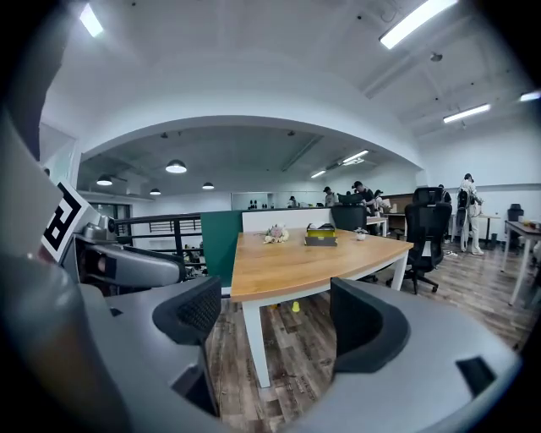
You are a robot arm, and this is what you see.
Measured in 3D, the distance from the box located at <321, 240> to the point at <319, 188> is 5.79 m.
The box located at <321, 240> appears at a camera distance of 0.70 m.
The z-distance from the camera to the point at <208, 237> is 1.25 m.
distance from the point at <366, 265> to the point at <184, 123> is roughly 2.14 m
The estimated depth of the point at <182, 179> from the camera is 4.89 m.
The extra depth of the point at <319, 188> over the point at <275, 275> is 5.51 m.
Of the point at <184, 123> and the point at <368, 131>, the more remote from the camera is the point at <368, 131>.
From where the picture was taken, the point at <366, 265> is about 0.42 m away.
